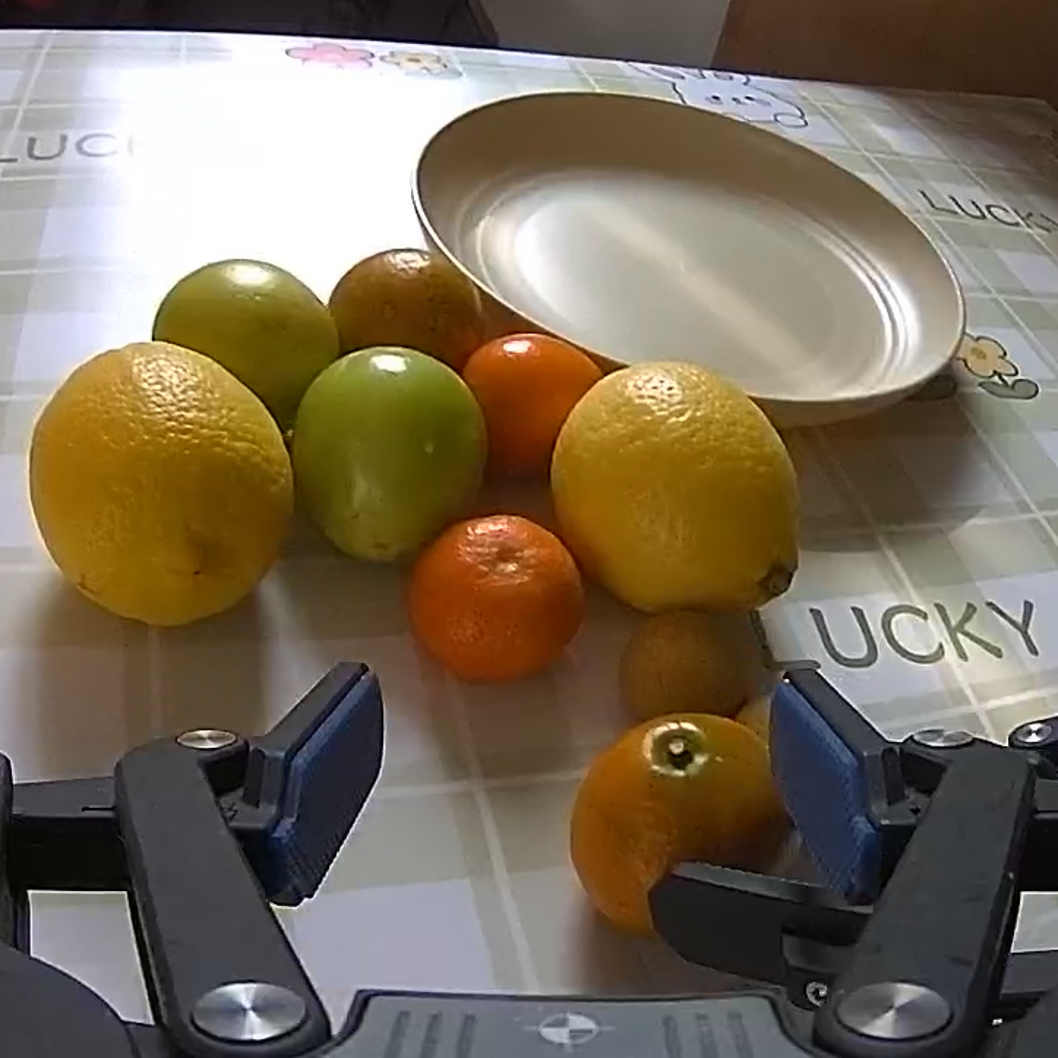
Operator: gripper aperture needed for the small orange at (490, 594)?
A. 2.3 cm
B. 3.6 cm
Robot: B
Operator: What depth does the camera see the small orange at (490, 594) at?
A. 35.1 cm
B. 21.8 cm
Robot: B
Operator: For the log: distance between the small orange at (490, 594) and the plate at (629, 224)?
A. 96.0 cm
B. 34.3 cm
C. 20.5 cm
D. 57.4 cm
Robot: C
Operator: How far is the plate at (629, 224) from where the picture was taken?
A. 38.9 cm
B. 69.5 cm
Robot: A
